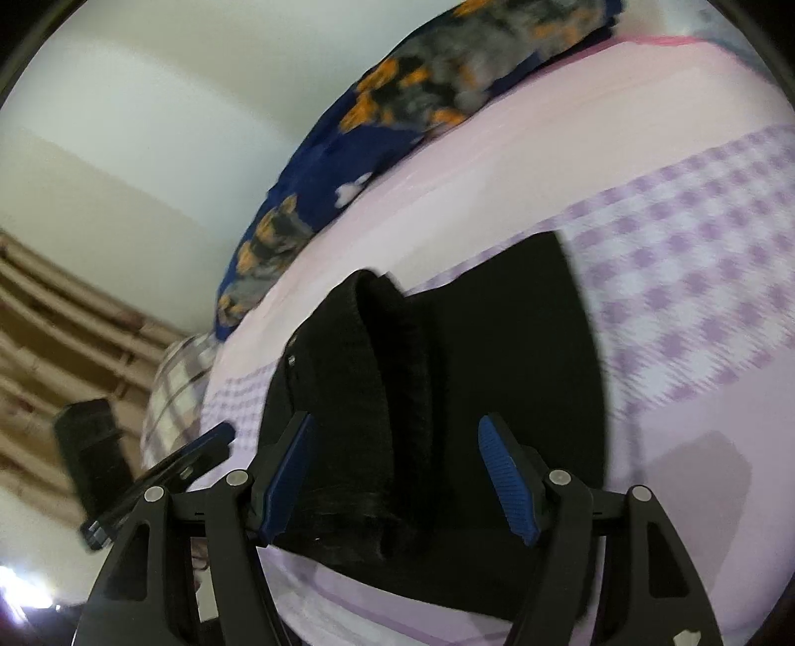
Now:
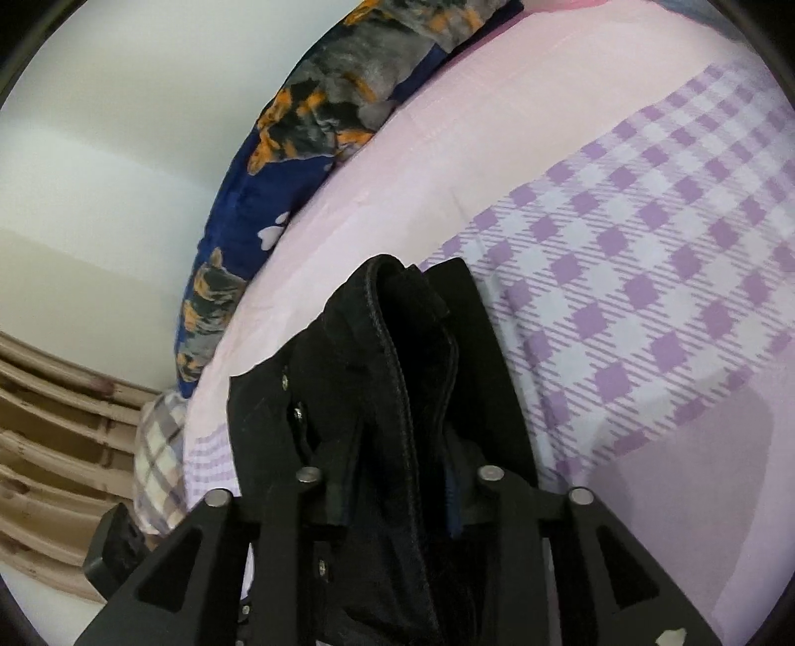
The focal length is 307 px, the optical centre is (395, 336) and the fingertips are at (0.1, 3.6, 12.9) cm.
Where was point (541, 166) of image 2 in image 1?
[626, 176]
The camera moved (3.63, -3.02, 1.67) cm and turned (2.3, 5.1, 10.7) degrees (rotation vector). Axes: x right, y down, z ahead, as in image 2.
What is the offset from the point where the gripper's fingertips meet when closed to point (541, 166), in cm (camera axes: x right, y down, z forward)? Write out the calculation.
Same point in image 1: (626, 176)
Lens distortion: too large to triangulate
Estimated depth ≈ 14.0 cm
Right of the camera ≈ 8.3 cm
Down from the camera ≈ -9.6 cm
From the fingertips = (right, down, depth) − fingertips = (8.3, -9.6, 14.0) − (0.1, 3.6, 12.9) = (8.2, -13.2, 1.1) cm
If I closed now, would that point be between the fingertips? no
